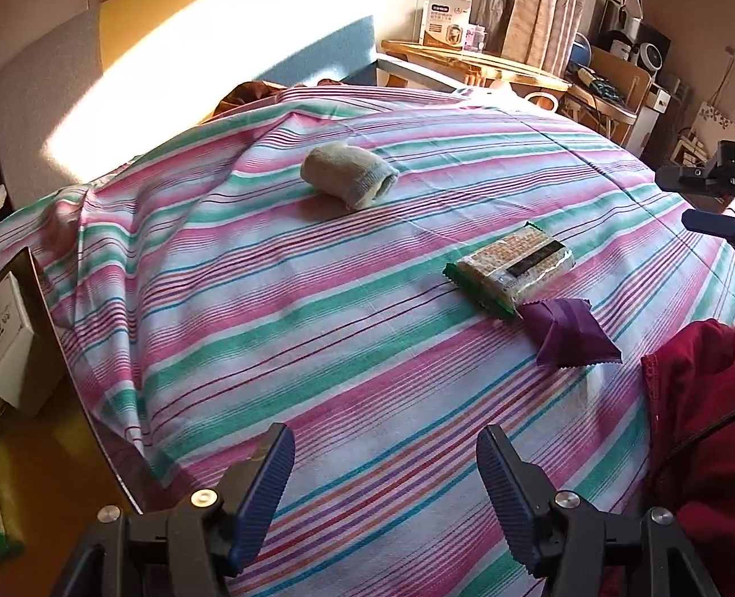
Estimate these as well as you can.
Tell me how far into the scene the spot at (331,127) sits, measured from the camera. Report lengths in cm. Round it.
Approx. 41 cm
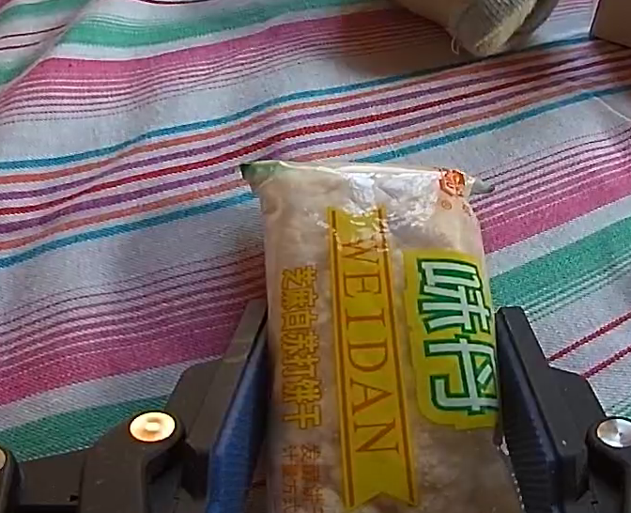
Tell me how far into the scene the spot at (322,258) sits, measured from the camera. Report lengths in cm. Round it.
Approx. 11 cm
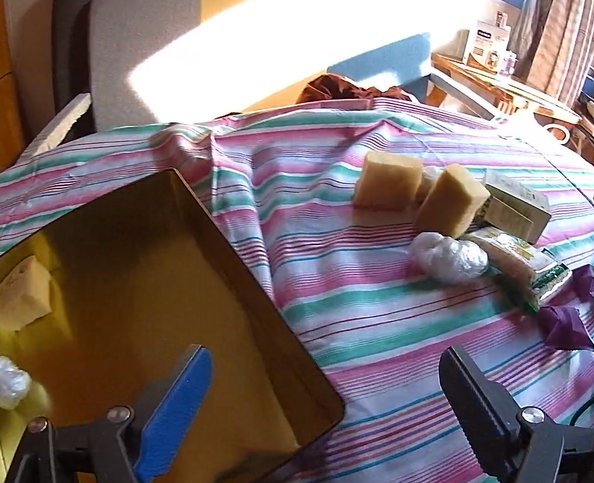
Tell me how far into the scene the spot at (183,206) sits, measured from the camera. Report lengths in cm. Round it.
Approx. 31 cm
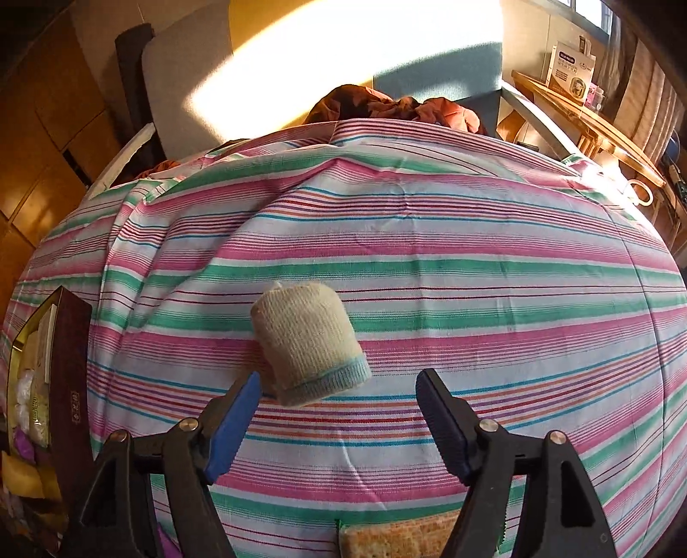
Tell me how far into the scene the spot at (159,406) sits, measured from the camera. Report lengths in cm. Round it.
Approx. 16 cm
